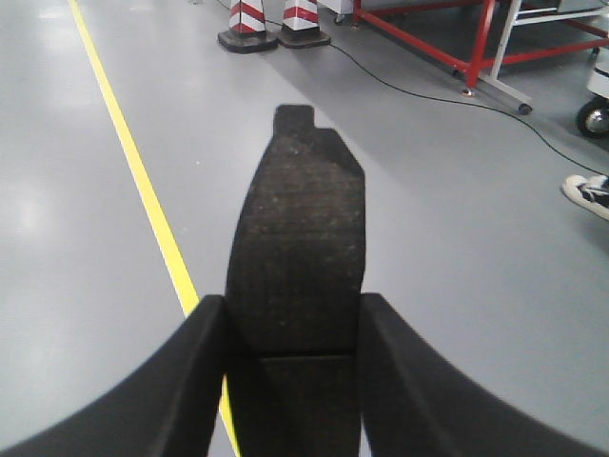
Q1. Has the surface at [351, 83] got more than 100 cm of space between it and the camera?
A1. yes

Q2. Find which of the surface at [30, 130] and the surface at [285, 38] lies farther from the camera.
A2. the surface at [285, 38]

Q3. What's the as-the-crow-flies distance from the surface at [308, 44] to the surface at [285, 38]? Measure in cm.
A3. 17 cm

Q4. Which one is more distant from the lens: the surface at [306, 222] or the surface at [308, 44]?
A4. the surface at [308, 44]

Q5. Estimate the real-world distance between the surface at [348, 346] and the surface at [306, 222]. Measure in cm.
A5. 3 cm

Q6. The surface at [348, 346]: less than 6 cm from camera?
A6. no

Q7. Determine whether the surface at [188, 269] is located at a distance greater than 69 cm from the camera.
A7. yes

